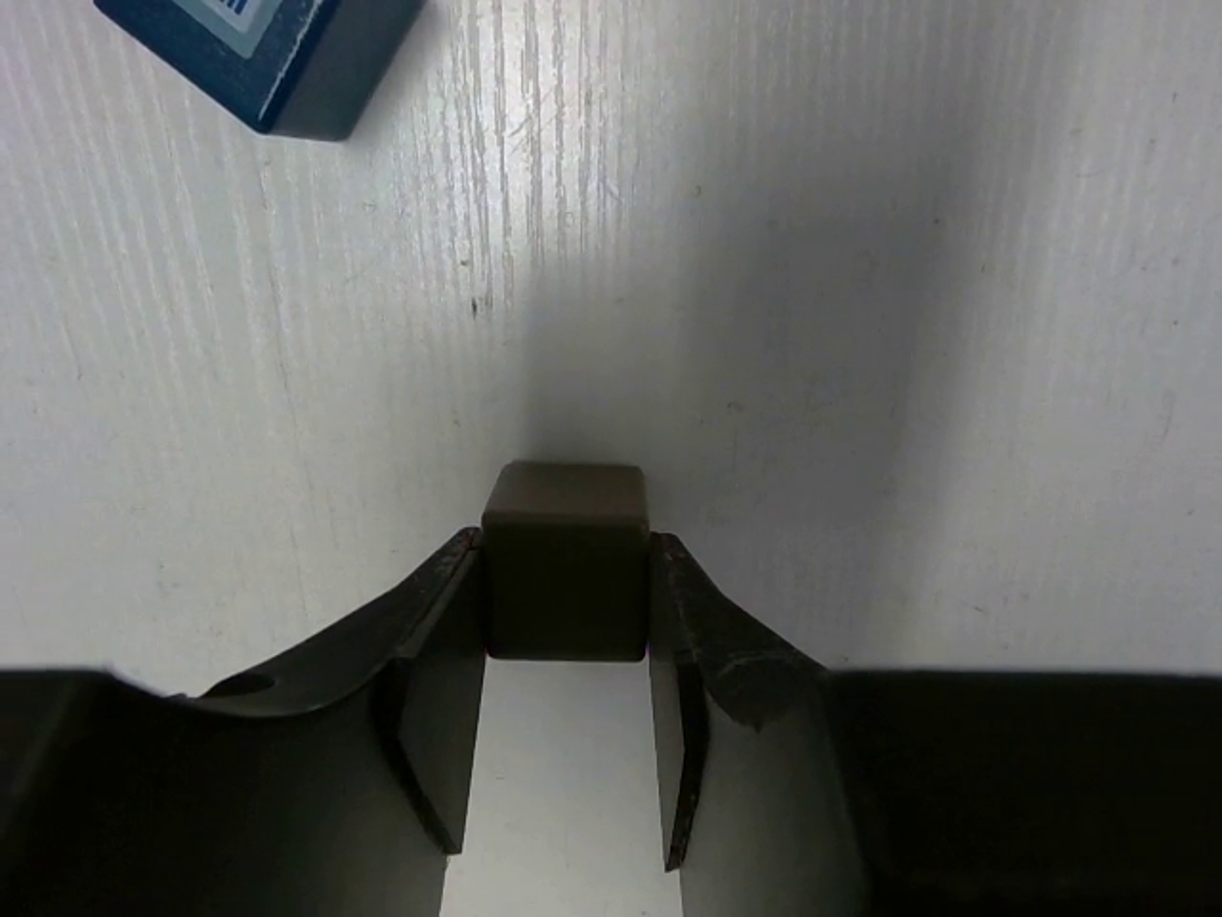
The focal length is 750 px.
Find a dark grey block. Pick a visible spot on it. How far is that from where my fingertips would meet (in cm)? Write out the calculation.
Where the fingertips would meet: at (569, 550), depth ≈ 14.9 cm
Dark grey block: at (566, 554), depth ≈ 13.0 cm
Ahead = object depth - fingertip depth = 13.0 - 14.9 = -1.9 cm
Right of the fingertips ≈ 0.0 cm
Down from the fingertips ≈ -0.1 cm
Distance = sqrt(ahead^2 + right^2 + down^2) = sqrt((-1.9)^2 + 0.0^2 + (-0.1)^2) = 1.9 cm
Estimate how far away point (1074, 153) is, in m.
0.13
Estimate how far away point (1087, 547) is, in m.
0.15
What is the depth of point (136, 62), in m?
0.13
